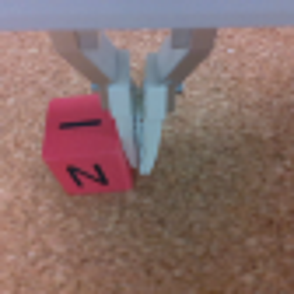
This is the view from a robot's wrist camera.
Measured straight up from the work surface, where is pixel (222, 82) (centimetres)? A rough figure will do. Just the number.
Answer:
0
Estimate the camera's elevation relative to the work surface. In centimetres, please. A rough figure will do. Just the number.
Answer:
17
